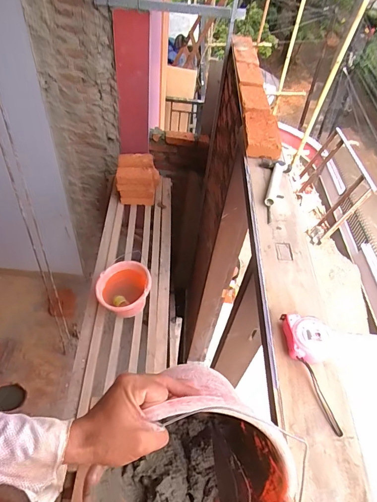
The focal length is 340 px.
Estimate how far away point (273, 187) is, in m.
0.943
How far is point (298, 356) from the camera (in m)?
0.591
